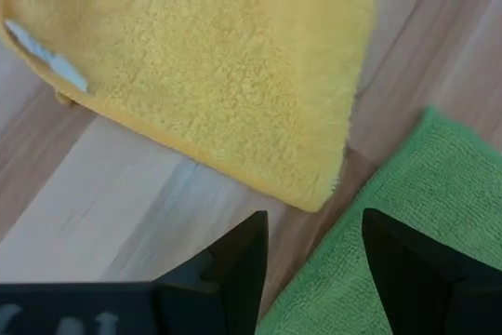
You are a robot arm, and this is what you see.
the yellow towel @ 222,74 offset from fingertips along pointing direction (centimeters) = 4.6
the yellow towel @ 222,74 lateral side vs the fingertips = left
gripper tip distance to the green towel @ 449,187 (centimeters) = 7.7
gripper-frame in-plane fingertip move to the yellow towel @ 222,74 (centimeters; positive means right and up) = -3.9, 5.0
